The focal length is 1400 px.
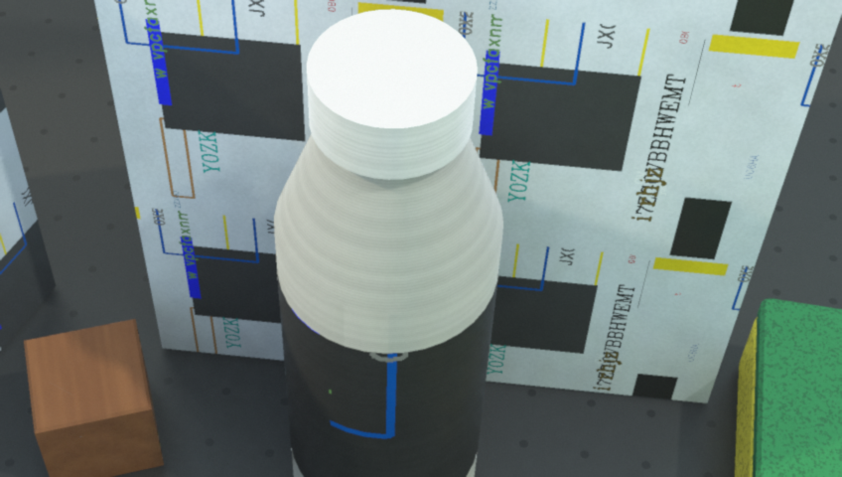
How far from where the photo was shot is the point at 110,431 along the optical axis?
33.2 cm

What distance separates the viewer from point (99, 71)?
1.439ft

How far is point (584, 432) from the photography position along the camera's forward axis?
0.36 m

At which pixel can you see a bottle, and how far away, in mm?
(387, 255), 258 mm

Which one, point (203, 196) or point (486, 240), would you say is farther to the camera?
point (203, 196)

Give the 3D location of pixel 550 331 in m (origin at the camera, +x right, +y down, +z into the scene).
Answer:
(0.032, 0.023, 0.349)

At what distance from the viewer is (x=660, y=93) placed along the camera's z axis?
0.28 metres

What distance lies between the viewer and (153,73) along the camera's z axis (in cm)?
29.3

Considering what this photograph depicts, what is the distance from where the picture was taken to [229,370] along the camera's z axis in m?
0.37

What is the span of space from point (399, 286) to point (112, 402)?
0.10 m

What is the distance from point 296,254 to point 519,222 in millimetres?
68

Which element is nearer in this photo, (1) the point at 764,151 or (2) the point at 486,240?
(2) the point at 486,240

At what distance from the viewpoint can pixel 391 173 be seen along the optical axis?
0.808 ft

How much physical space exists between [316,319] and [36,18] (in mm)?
224

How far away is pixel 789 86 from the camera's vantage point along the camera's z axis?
27.8 cm

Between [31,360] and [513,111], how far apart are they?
0.13 metres

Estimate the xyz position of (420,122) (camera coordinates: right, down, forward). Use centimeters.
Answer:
(0.0, -2.0, 23.9)

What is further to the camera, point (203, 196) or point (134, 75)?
point (203, 196)
